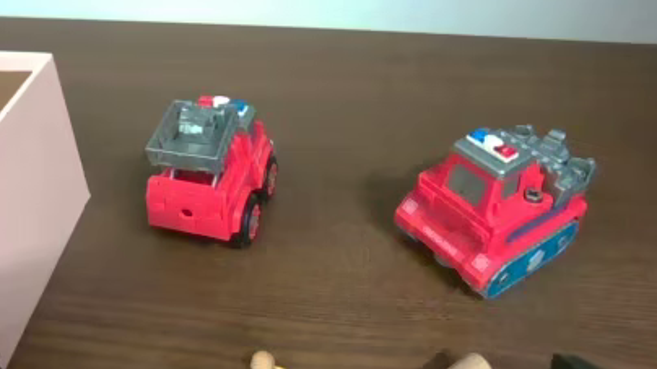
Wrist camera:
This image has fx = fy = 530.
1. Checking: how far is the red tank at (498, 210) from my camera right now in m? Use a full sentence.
Looking through the camera, the red tank at (498, 210) is about 0.28 metres away.
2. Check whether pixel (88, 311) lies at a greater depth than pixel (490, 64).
no
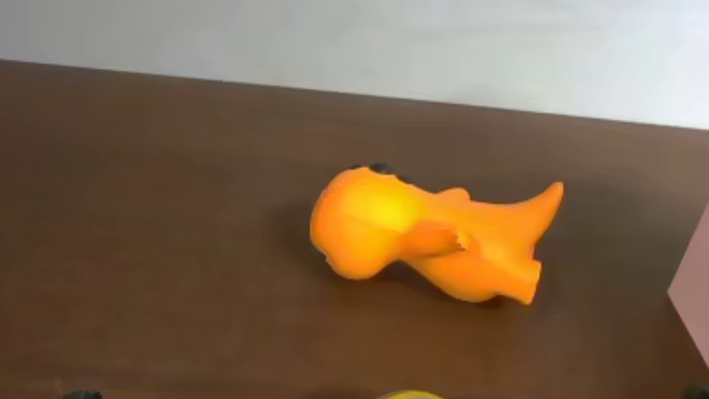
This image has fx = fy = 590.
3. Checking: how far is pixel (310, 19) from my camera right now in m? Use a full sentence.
Looking through the camera, pixel (310, 19) is about 0.59 metres away.
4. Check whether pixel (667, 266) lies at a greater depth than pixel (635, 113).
no
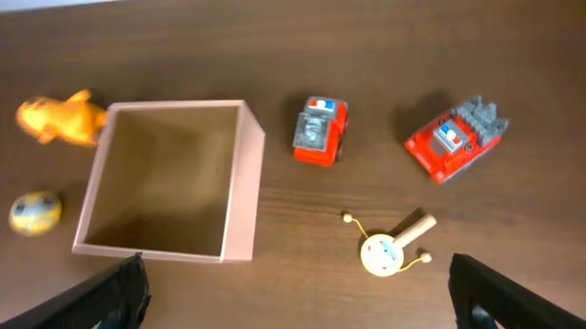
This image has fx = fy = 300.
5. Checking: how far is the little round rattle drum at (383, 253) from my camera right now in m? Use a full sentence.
Looking through the camera, the little round rattle drum at (383, 253) is about 0.36 metres away.
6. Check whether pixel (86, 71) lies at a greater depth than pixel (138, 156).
yes
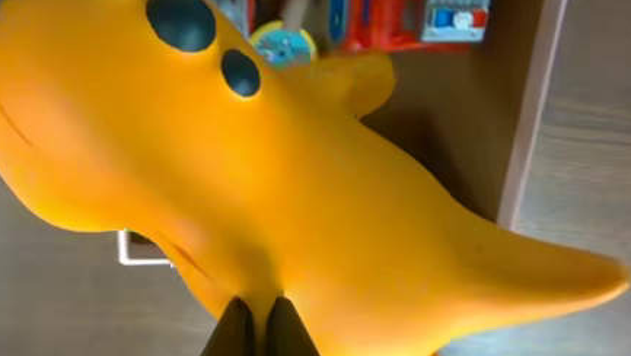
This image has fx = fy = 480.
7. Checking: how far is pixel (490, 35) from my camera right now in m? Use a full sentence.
Looking through the camera, pixel (490, 35) is about 0.25 metres away.
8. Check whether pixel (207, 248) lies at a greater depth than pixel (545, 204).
no
